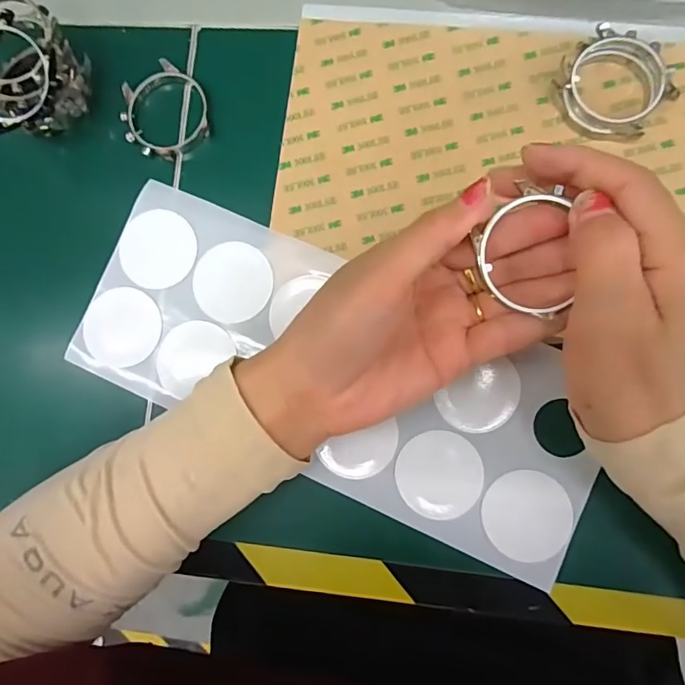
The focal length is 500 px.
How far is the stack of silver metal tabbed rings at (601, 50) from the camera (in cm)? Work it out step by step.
Opposite edges: (656, 42), (581, 131)
Physical size ≈ 5.9 cm
Size in the image = √((656 − 581)² + (131 − 42)²) = 116 px
Depth = focal length × physical size ÷ size in the image = 500 × 5.9 ÷ 116 = 25.4 cm
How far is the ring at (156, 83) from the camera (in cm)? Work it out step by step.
Opposite edges: (163, 57), (164, 158)
Physical size ≈ 5.7 cm
Size in the image = √((164 − 163)² + (158 − 57)²) = 101 px
Depth = focal length × physical size ÷ size in the image = 500 × 5.7 ÷ 101 = 28.2 cm
